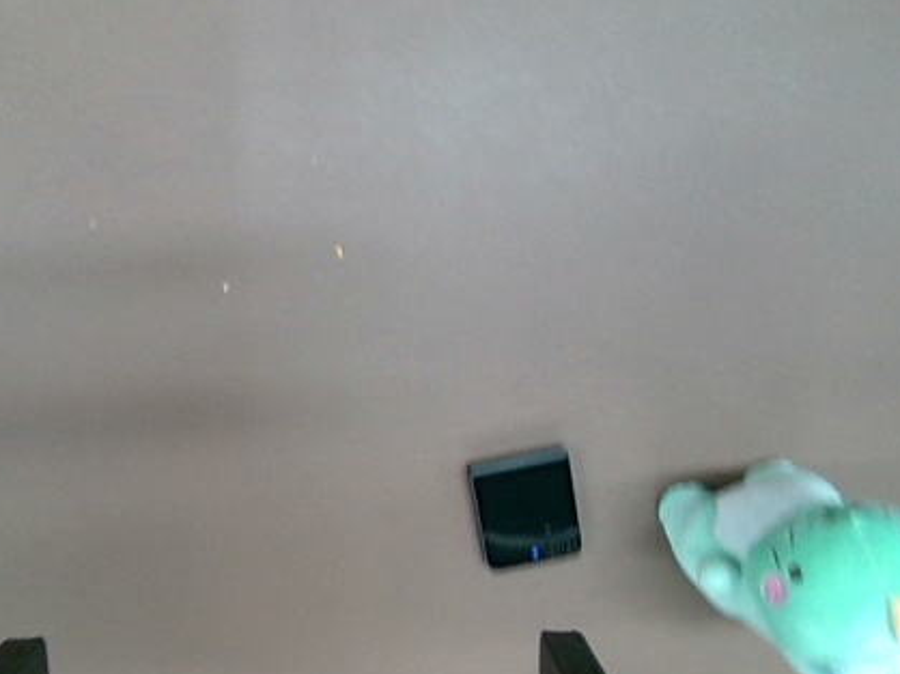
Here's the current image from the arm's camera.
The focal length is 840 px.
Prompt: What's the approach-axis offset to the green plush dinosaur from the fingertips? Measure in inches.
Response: 10.6 inches from the fingertips.

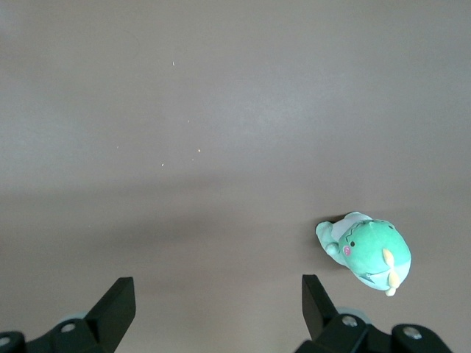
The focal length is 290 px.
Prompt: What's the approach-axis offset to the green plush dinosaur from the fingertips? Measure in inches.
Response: 10.7 inches from the fingertips.

